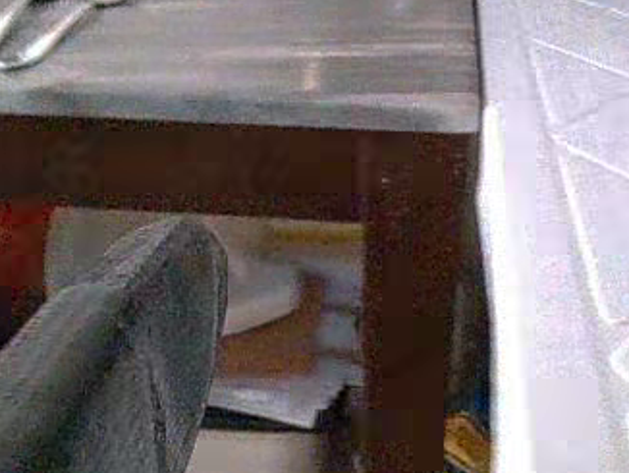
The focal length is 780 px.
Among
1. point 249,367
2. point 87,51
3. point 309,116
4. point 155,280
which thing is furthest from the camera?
point 249,367

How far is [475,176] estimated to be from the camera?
0.43 meters

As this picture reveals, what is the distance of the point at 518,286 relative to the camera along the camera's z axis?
261 mm

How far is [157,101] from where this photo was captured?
0.43 meters

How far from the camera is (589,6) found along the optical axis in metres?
0.57

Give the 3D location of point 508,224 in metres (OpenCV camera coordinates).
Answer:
(0.075, -0.005, 0.297)

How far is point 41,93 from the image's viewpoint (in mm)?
440

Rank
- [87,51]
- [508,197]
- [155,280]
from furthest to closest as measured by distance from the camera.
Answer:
[87,51]
[508,197]
[155,280]

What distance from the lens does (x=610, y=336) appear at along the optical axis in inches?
9.26

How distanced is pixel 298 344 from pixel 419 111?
0.57 metres

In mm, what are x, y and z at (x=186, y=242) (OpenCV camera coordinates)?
(-15, 1, 93)

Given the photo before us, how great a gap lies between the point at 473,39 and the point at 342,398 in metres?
0.52

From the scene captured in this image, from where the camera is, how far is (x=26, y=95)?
0.44 m

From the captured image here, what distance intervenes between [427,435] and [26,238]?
72.6 cm

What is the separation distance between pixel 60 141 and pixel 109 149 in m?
0.03

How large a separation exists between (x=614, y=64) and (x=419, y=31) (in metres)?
0.13

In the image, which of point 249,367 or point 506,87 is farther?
point 249,367

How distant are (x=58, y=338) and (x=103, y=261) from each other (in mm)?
15

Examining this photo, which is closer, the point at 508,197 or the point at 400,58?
the point at 508,197

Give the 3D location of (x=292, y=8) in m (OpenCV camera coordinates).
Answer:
(-0.015, -0.161, 0.551)

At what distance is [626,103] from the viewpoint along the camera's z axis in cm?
40.2

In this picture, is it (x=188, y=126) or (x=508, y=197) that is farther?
(x=188, y=126)

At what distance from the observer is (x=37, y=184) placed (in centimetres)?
50.8
